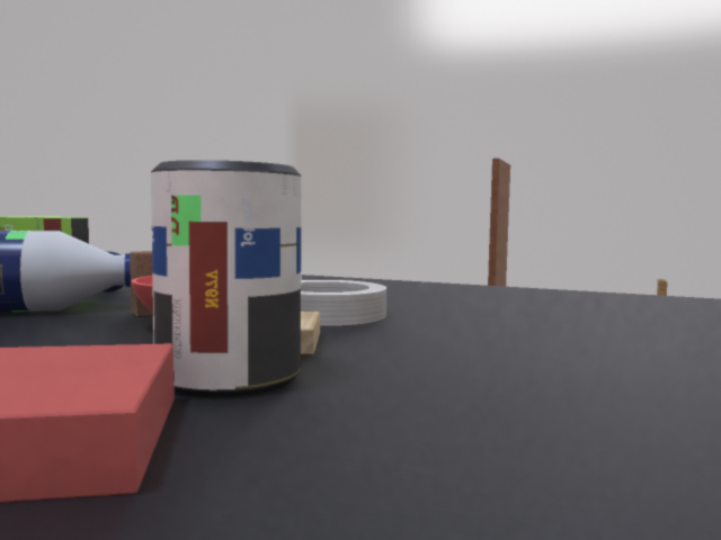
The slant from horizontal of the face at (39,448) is 90°.
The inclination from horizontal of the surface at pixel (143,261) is 90°.
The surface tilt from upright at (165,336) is 0°.
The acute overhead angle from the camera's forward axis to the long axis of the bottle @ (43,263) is 74°.
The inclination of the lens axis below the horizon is 5°.
